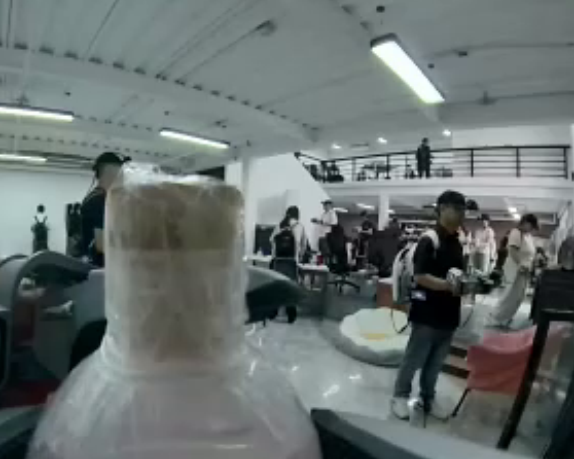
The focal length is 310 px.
The image puts the surface at column 268, row 44 at a depth of 263 cm.
The camera is separated from the surface at column 299, row 103 by 402 cm.
In this photo, of the surface at column 307, row 128 and the surface at column 377, row 110, the more distant one is the surface at column 307, row 128.
As for the surface at column 330, row 369 and the surface at column 124, row 42, the farther away is the surface at column 330, row 369.
Measured from the camera, the surface at column 241, row 1 is 201 cm away.
